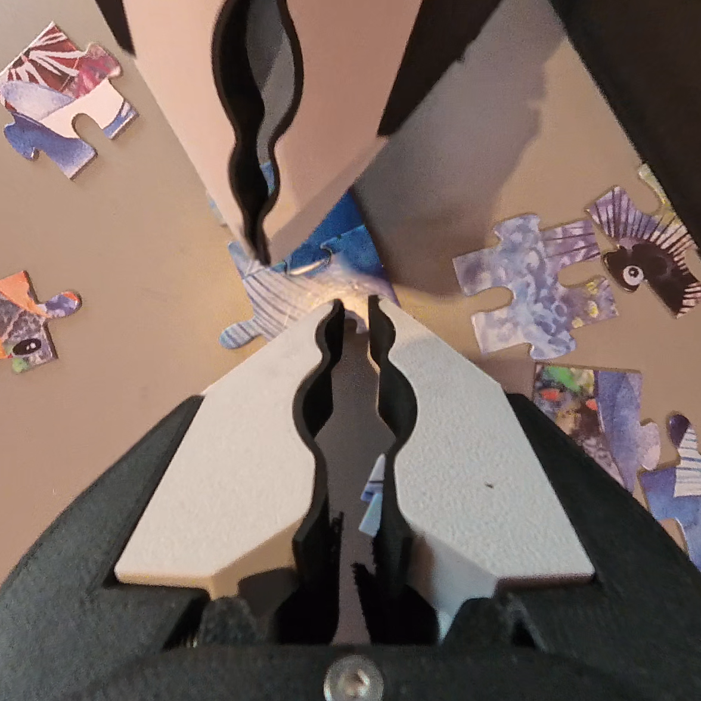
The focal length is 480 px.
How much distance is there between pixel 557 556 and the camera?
0.213 feet

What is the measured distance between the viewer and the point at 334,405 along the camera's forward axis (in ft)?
0.540

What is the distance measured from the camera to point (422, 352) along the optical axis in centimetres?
10.7

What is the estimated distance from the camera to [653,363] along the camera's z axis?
6.18 inches

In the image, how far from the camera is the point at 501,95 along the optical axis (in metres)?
0.162

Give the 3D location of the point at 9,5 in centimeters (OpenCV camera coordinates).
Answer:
(-12.4, -12.6, 17.8)

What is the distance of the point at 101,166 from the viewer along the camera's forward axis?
0.175 metres

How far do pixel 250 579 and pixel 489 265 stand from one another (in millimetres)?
128

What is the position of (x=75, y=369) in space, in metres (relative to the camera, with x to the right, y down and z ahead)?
(-0.098, 0.007, 0.174)

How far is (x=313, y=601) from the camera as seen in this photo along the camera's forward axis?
163mm

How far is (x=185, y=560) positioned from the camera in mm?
65

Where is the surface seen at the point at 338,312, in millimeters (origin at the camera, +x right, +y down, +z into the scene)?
(-3, -10, 123)

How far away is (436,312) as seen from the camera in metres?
0.163

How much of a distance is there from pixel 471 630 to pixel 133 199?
173 mm
